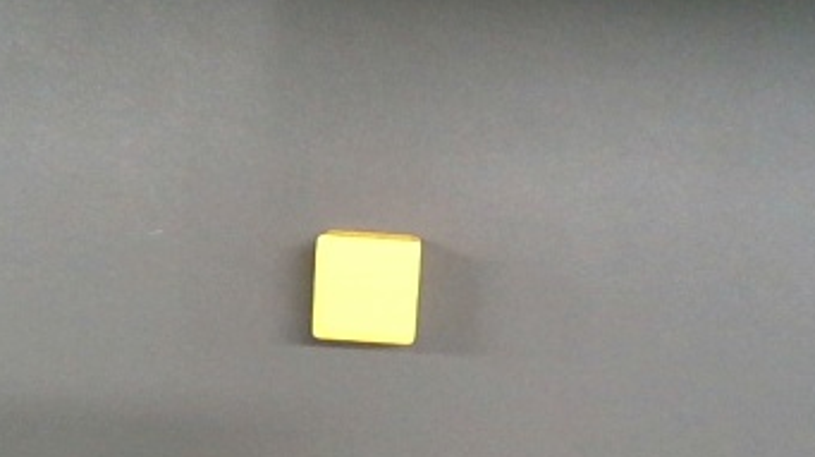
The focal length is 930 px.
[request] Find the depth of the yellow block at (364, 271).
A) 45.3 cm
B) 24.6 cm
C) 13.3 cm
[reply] A) 45.3 cm
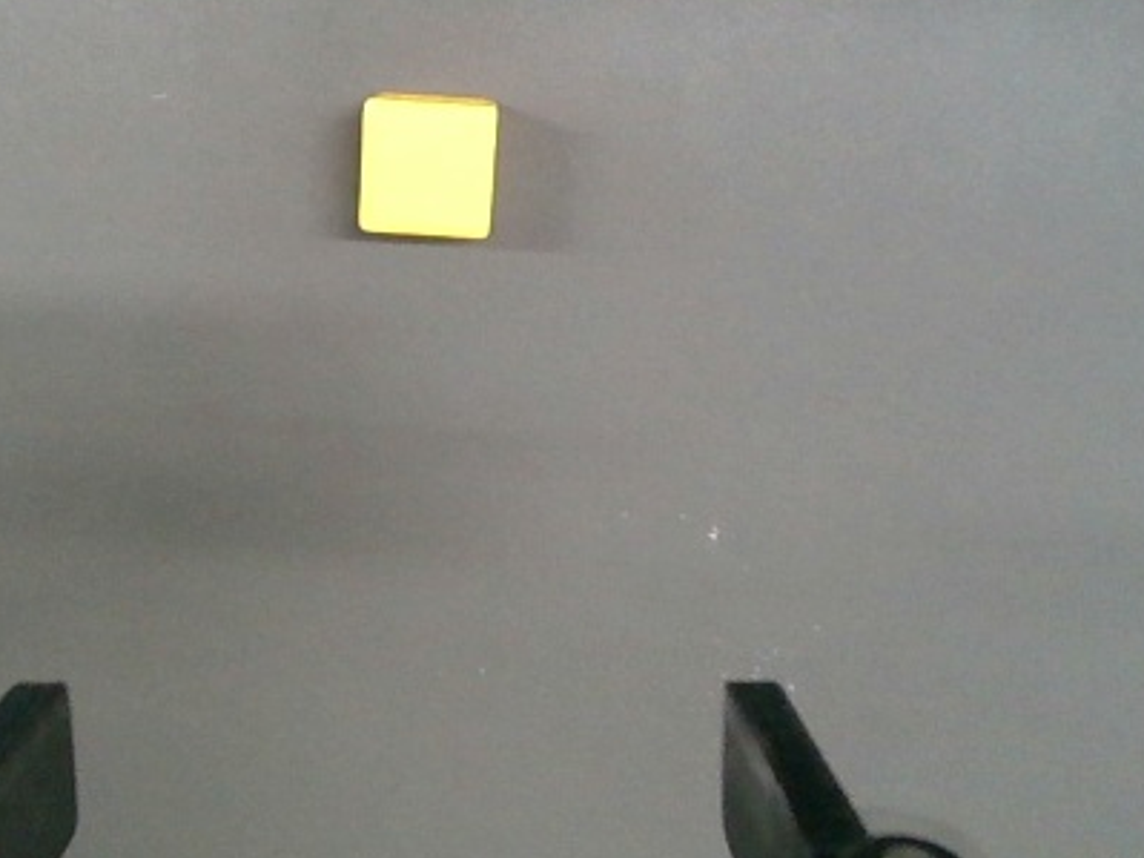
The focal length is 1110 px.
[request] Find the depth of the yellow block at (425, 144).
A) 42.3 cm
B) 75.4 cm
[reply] A) 42.3 cm
